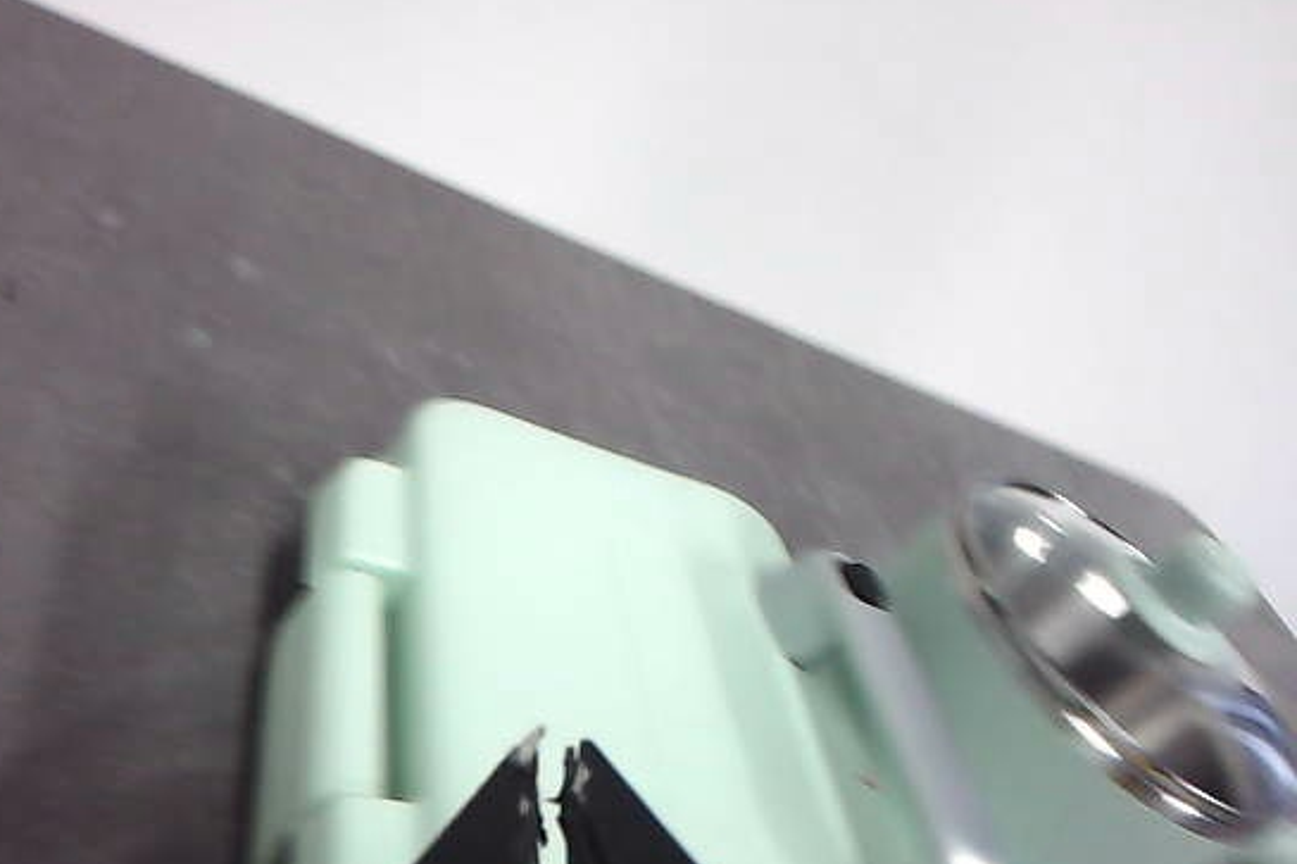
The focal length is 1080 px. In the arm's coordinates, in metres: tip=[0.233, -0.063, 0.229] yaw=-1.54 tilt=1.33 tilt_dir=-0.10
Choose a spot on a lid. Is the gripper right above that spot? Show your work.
Lid: pixel (1119, 636)
Going straight down, the gripper lands: below the image
Offset right in the image ~ 0.245 m
Offset up in the image ~ 0.194 m
Image right, in the arm's axes = (cos(yaw), sin(yaw)) = (cos(-1.54), sin(-1.54)) = (0.031, -1.000)
Image up, in the arm's axes = (-sin(yaw), cos(yaw)) = (1.000, 0.031)
Move = offset right * image right + offset up * image up = 0.245 * (0.031, -1.000) + 0.194 * (1.000, 0.031) = (0.202, -0.239) m
Target = tip + move = (0.233, -0.063) + (0.202, -0.239) = (0.435, -0.302) m
Length of the move = sqrt(0.202**2 + (-0.239)**2) = 0.313 m
Lined up (within 0.02 m)? 0.313 >= 0.02, so no
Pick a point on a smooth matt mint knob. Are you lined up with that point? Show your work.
Smooth matt mint knob: pixel (1205, 584)
Going straight down, the gripper lands: below the image
Offset right in the image ~ 0.260 m
Offset up in the image ~ 0.201 m
Image right, in the arm's axes = (cos(yaw), sin(yaw)) = (cos(-1.54), sin(-1.54)) = (0.031, -1.000)
Image up, in the arm's axes = (-sin(yaw), cos(yaw)) = (1.000, 0.031)
Move = offset right * image right + offset up * image up = 0.260 * (0.031, -1.000) + 0.201 * (1.000, 0.031) = (0.209, -0.254) m
Target = tip + move = (0.233, -0.063) + (0.209, -0.254) = (0.442, -0.317) m
Length of the move = sqrt(0.209**2 + (-0.254)**2) = 0.329 m
Lined up (within 0.02 m)? 0.329 >= 0.02, so no
